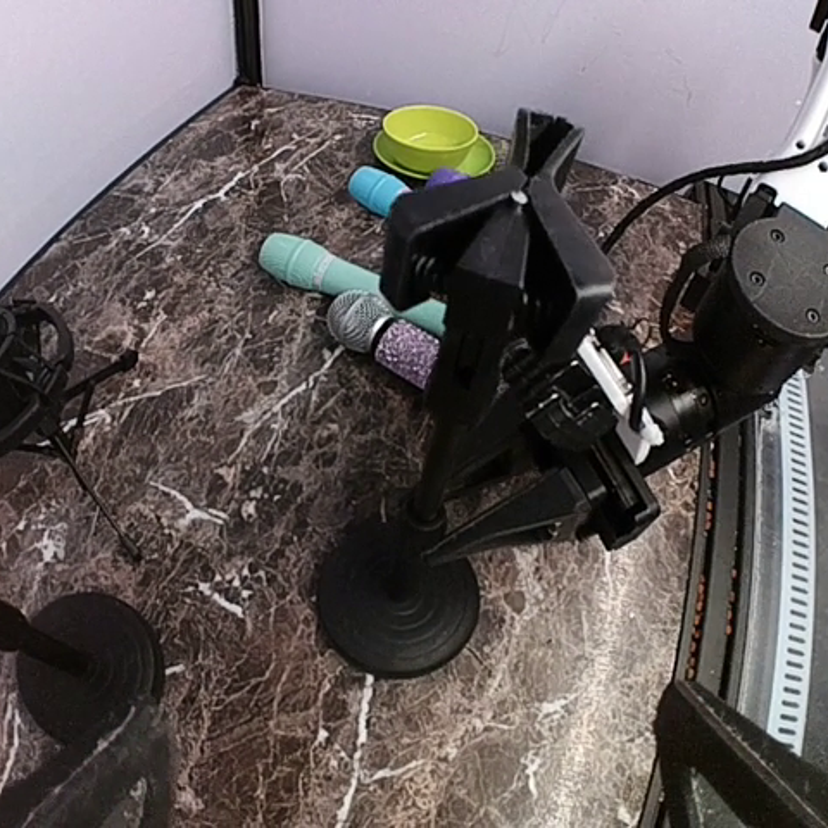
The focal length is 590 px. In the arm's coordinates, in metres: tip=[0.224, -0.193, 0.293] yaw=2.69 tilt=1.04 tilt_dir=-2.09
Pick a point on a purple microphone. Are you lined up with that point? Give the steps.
Purple microphone: pixel (363, 323)
Going straight down, the gripper lands at: (369, 769)
Error right in the image ~ -0.014 m
Error up in the image ~ 0.327 m
Image right, in the arm's axes = (cos(yaw), sin(yaw)) = (cos(2.69), sin(2.69)) = (-0.900, 0.436)
Image up, in the arm's axes = (-sin(yaw), cos(yaw)) = (-0.436, -0.900)
Move = error right * image right + error up * image up = -0.014 * (-0.900, 0.436) + 0.327 * (-0.436, -0.900) = (-0.130, -0.300) m
Goal = tip + move = (0.224, -0.193) + (-0.130, -0.300) = (0.094, -0.493) m
Length of the move = sqrt((-0.130)**2 + (-0.300)**2) = 0.327 m
Lined up (within 0.02 m)? 0.327 >= 0.02, so no
